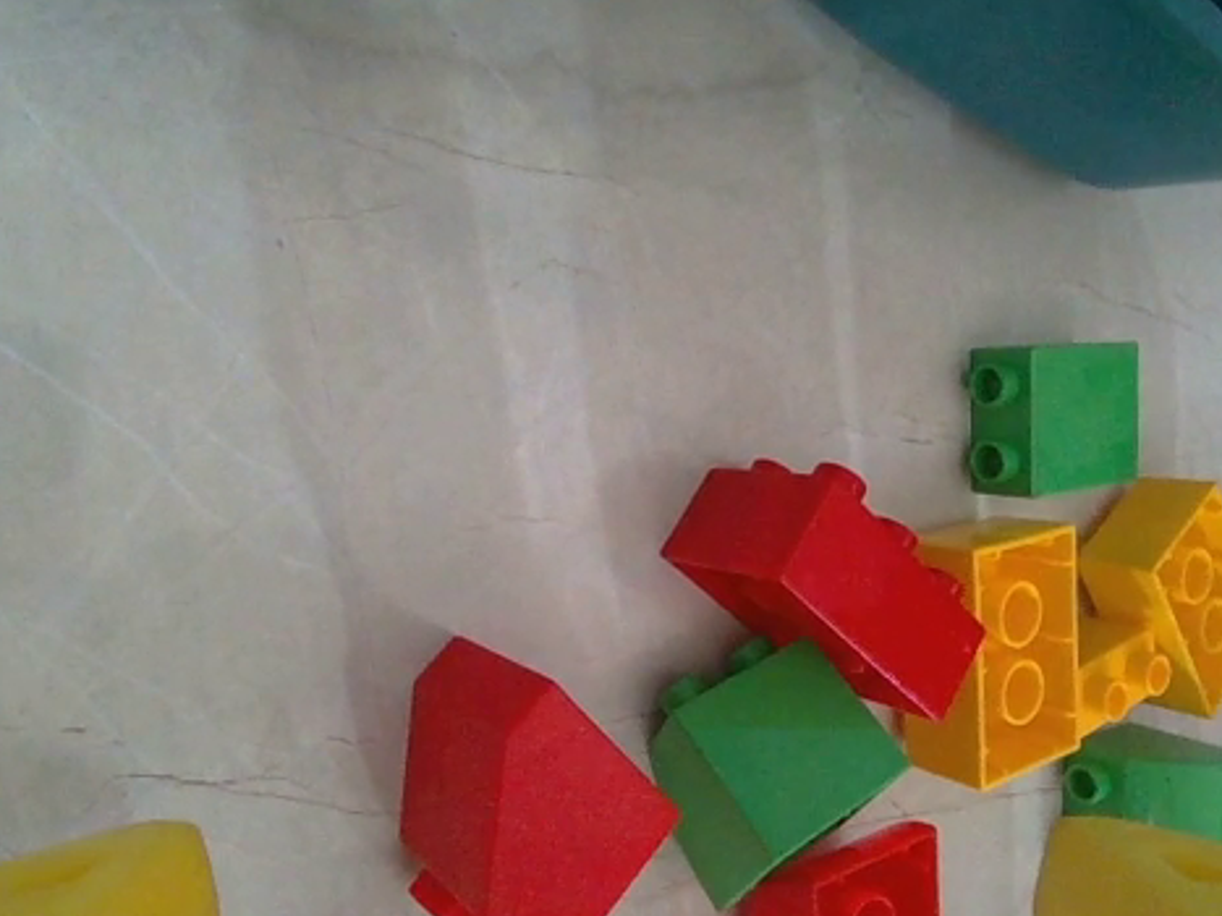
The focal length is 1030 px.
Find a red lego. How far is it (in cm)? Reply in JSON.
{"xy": [535, 823], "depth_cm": 13.5}
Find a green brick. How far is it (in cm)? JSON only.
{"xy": [1053, 406], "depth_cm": 21.3}
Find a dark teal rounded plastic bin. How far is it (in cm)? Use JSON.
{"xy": [1150, 19], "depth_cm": 14.7}
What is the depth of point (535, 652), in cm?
16.9
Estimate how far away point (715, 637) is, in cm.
18.9
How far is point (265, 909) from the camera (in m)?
0.15
